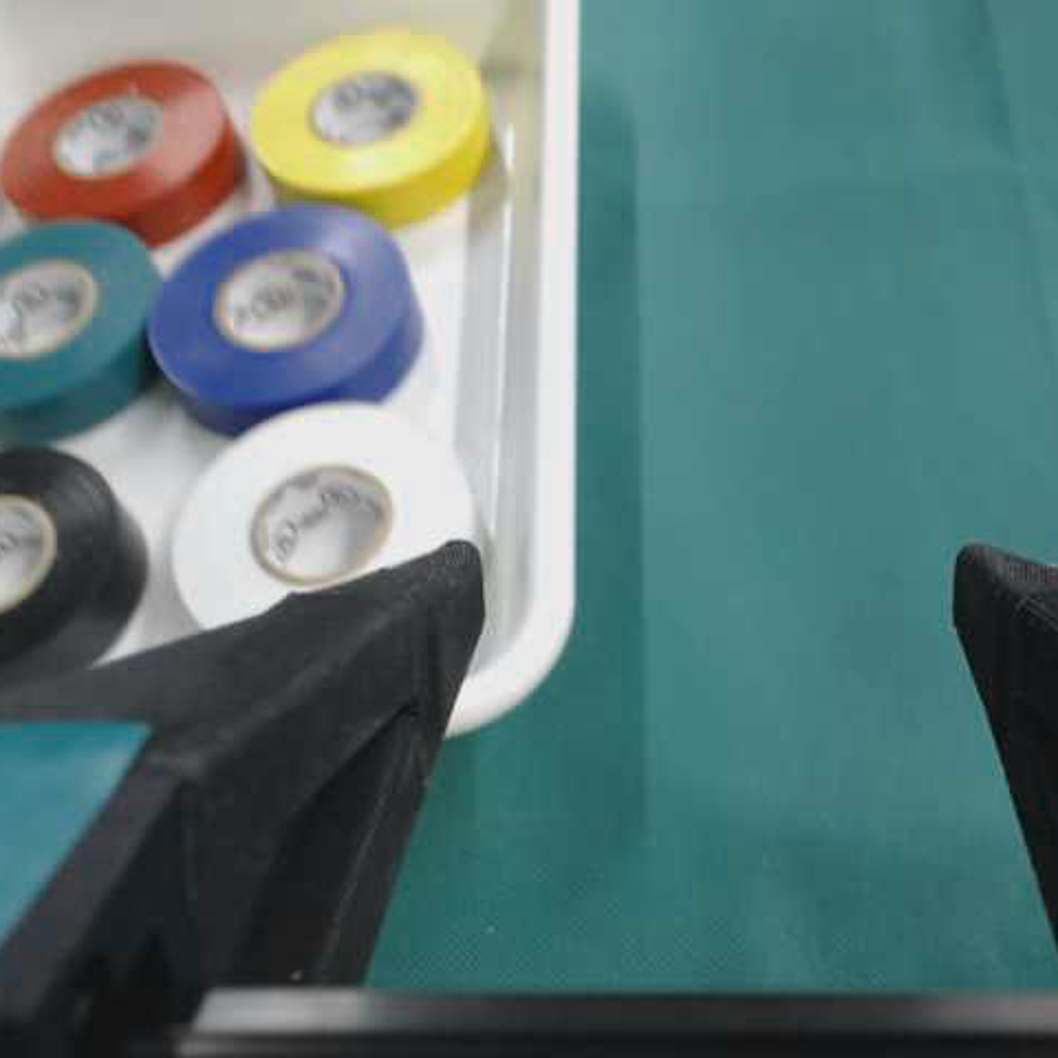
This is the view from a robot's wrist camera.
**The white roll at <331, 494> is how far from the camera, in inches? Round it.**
Around 15 in.

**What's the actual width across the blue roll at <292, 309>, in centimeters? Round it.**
Something like 7 cm.

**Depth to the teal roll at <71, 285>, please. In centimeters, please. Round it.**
It's about 42 cm away.

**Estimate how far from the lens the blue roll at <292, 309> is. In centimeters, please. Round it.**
42 cm or so.

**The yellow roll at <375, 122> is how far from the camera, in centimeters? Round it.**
Roughly 44 cm.

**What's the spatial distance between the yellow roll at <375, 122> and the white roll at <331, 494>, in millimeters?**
roughly 136 mm

